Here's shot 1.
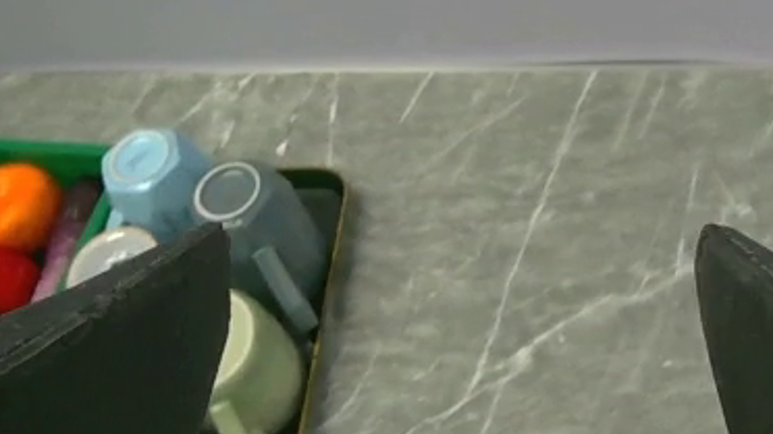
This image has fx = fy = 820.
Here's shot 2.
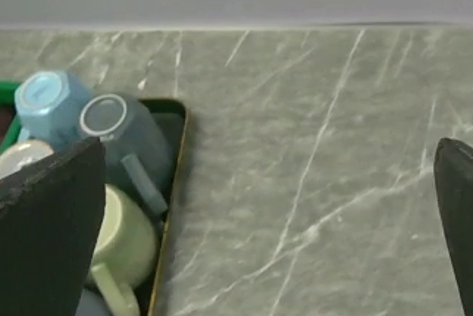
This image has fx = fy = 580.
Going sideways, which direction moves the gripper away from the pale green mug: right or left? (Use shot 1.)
right
